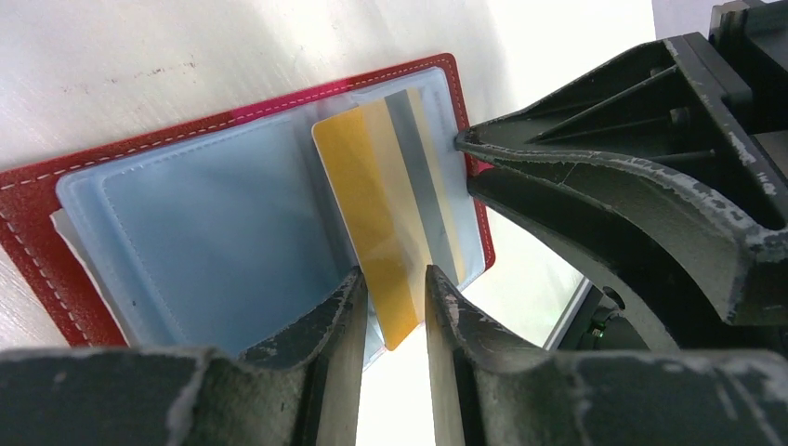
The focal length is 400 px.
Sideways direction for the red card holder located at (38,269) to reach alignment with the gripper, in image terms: right.
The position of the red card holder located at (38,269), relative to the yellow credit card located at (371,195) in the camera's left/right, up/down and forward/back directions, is 7.3 centimeters to the left, 2.0 centimeters down and 4.7 centimeters back.
